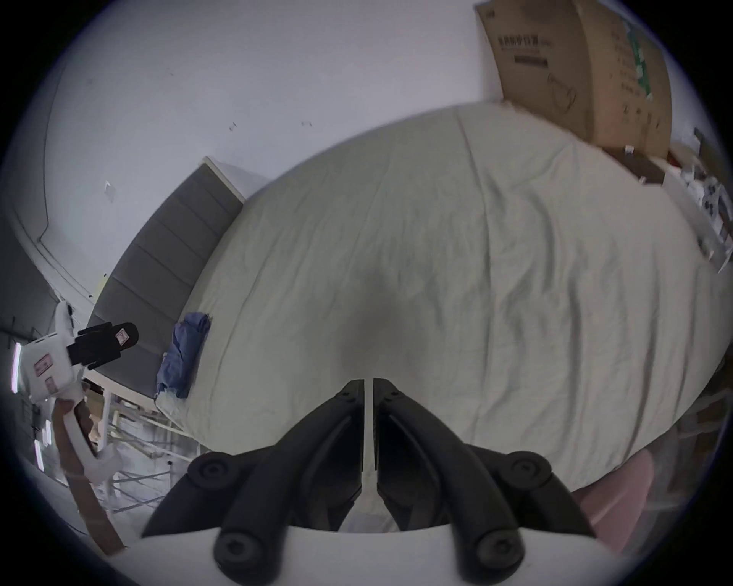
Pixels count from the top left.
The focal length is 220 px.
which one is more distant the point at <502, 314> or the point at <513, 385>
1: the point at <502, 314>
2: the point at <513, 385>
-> 1
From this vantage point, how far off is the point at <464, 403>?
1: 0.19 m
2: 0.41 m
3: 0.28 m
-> 1
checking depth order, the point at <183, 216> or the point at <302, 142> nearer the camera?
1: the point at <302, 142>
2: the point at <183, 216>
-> 2
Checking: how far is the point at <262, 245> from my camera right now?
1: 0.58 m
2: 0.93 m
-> 1
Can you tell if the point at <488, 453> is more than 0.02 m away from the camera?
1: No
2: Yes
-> 2
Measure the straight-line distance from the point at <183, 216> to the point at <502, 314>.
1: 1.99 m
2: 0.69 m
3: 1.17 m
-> 3
